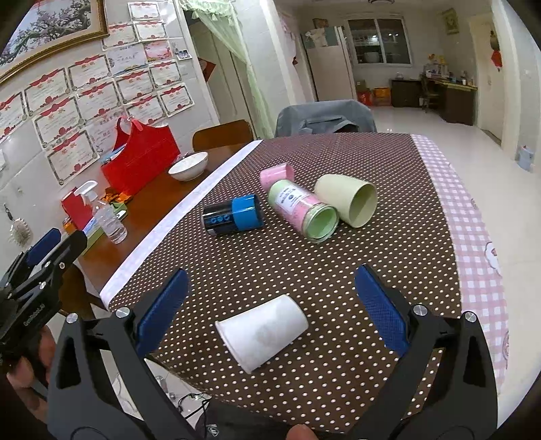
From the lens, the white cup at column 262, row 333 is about 19.0 centimetres away.
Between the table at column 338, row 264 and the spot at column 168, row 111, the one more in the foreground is the table at column 338, row 264.
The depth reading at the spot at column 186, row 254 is 40.3 centimetres.
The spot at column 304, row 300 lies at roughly 26.5 centimetres from the camera.
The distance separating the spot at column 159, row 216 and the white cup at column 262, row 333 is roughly 52.3 centimetres.
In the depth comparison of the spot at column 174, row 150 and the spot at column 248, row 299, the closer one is the spot at column 248, row 299.
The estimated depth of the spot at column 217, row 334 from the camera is 24.5 centimetres.
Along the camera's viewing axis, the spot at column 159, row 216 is 57.7 centimetres out.
